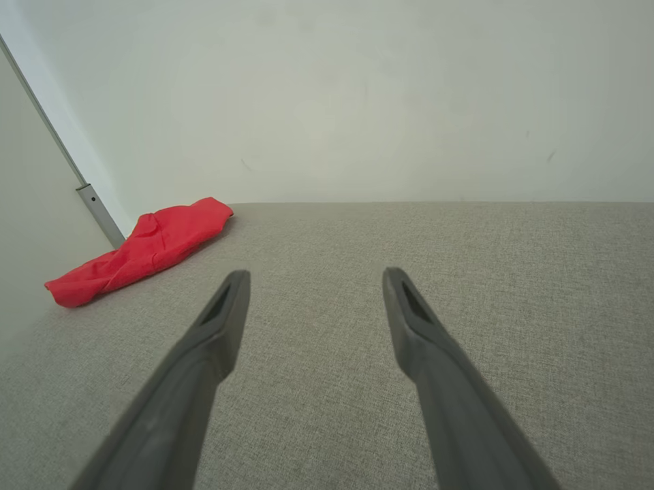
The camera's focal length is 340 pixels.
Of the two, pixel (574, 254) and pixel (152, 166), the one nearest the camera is pixel (574, 254).
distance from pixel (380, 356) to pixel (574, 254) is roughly 17.1 cm
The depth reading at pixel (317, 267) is 31.0 cm.
